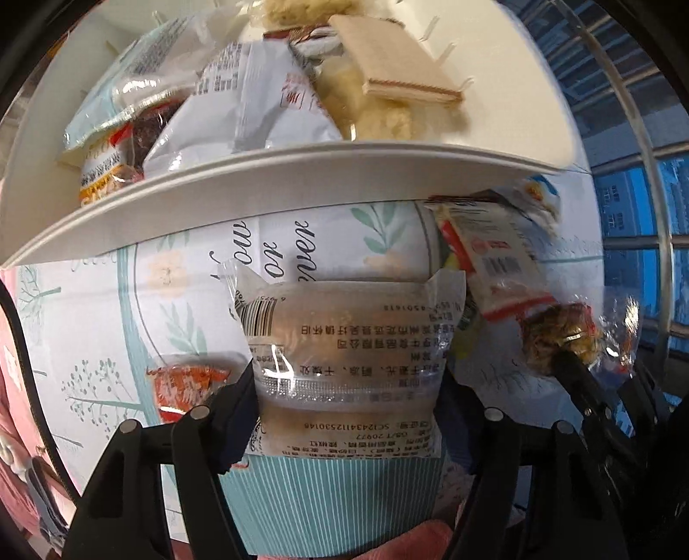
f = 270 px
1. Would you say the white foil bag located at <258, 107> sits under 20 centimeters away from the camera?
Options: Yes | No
Yes
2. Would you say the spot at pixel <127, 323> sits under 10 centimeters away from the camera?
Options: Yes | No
No
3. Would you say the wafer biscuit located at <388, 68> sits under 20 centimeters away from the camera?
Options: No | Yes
Yes
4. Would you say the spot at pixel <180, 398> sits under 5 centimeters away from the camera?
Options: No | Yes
No
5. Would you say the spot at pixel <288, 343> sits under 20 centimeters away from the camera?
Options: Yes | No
Yes
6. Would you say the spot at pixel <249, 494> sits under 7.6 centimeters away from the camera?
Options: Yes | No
No
